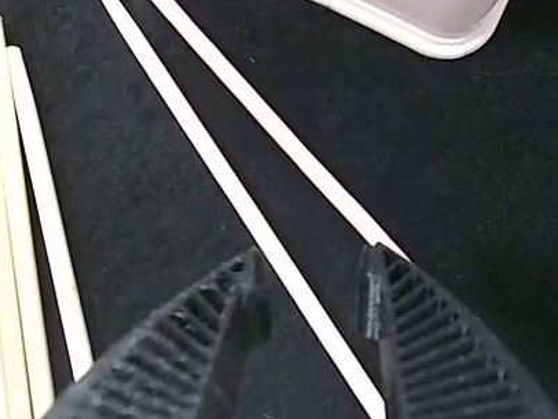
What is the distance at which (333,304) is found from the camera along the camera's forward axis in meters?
0.184

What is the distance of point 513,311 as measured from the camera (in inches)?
7.15

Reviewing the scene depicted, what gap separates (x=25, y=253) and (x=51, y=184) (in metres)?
0.022

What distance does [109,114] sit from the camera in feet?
0.655

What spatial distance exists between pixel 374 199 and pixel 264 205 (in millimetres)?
34

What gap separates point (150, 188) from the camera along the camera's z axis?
0.194 meters

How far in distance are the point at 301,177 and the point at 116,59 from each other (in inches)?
2.80

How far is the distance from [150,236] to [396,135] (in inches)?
3.24

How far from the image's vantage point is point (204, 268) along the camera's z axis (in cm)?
18.8

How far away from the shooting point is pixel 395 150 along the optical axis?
0.194m

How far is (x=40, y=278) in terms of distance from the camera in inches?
7.47

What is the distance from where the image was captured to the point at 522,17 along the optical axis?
0.668ft

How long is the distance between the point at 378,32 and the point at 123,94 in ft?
0.280

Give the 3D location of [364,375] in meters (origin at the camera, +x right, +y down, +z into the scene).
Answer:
(0.025, 0.048, 0.179)

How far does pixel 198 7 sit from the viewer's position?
207mm

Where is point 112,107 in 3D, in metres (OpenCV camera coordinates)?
(-0.052, -0.032, 0.200)

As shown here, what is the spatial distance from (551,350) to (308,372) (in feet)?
0.237

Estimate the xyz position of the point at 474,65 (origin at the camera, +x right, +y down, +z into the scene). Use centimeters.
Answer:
(6.5, -4.8, 20.0)
